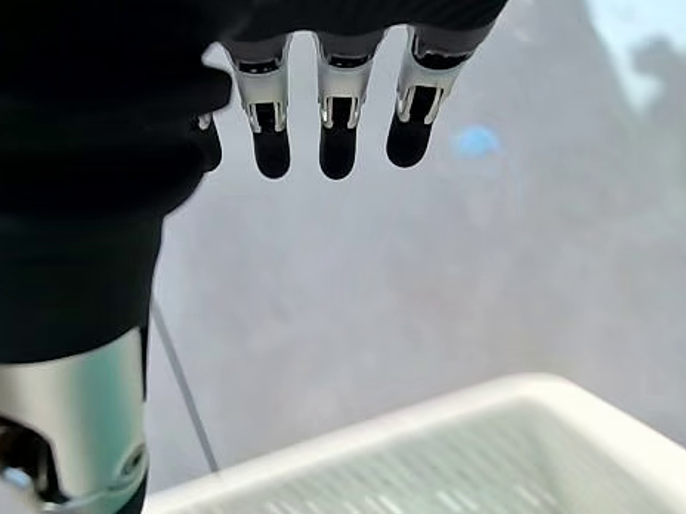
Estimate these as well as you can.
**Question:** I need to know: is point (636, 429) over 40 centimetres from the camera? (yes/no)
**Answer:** no

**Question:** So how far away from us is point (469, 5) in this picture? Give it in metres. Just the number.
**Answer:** 0.097

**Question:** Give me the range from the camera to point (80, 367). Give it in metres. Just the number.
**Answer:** 0.069

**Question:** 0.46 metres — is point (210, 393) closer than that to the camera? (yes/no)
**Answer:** no

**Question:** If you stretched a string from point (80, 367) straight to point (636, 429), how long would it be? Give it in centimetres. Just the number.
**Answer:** 28.1

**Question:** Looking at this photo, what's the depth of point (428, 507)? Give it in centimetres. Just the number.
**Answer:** 29.5

